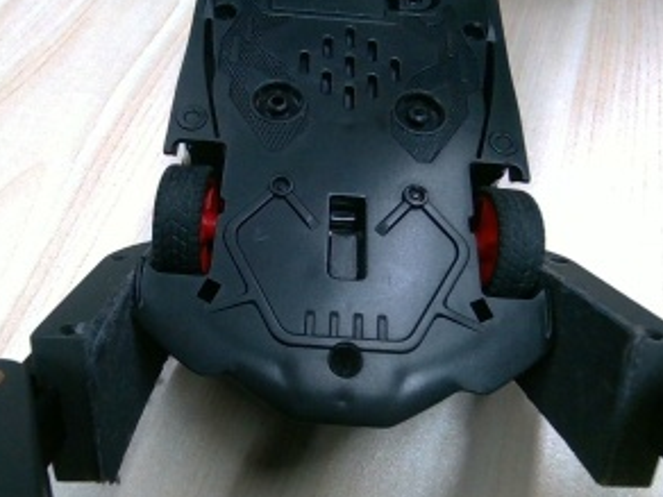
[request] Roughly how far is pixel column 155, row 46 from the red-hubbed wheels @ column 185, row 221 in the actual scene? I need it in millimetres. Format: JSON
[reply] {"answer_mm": 102}
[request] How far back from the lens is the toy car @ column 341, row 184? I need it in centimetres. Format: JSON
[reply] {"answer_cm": 7.9}
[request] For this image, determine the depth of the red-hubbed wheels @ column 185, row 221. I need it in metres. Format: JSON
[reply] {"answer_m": 0.073}
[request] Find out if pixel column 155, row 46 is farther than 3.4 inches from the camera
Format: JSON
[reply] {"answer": true}
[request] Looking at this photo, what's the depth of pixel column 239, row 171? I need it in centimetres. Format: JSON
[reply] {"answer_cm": 7.8}
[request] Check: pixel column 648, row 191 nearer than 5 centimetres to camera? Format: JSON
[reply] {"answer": false}
